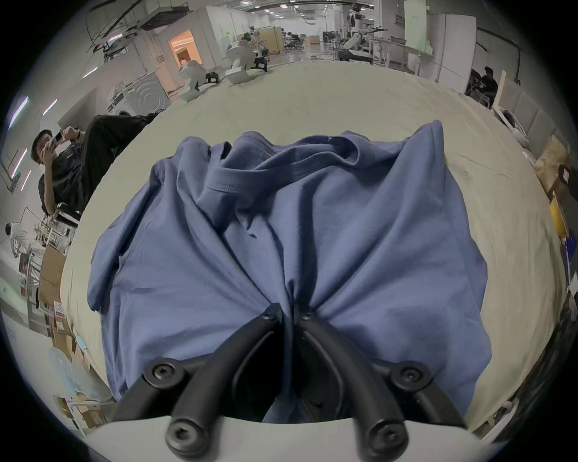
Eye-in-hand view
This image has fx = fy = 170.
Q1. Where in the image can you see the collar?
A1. (225, 188)

